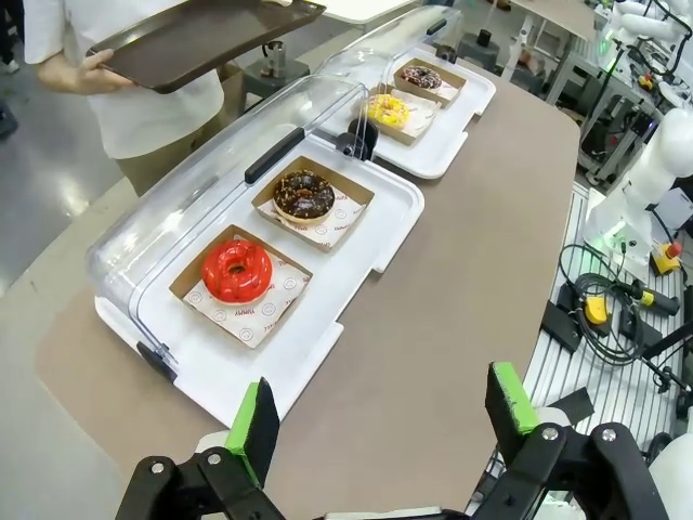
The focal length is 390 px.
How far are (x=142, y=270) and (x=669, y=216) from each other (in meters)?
2.44

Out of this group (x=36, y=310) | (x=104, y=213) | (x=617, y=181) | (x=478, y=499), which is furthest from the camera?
(x=617, y=181)

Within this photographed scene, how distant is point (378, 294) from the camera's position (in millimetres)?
544

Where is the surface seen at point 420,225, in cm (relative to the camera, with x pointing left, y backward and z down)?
(-12.0, -61.9, -6.2)

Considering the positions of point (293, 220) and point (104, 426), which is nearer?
point (104, 426)

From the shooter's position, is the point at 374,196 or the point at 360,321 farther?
the point at 374,196

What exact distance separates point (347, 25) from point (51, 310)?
2822 mm

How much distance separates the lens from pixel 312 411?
0.45 metres

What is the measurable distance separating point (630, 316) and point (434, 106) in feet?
2.16

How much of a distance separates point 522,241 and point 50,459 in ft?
5.32

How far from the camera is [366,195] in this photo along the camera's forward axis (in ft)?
1.99

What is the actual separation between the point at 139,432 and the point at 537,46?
418.8 cm

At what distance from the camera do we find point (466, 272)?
1.919 feet

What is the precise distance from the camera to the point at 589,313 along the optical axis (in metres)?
0.71

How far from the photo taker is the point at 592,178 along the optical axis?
2.15 metres

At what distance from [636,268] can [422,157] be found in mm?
650

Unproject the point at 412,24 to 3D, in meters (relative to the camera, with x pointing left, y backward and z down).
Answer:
(-0.125, -0.636, -0.452)

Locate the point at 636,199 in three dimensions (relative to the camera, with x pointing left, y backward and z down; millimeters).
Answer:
(-693, -747, -155)

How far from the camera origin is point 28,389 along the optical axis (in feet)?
3.68

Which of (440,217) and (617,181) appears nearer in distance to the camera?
(440,217)

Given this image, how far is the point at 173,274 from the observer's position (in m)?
0.51

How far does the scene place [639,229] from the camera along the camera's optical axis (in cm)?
78.0

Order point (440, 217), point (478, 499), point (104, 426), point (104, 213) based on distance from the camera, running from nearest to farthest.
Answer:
point (104, 426) < point (478, 499) < point (440, 217) < point (104, 213)
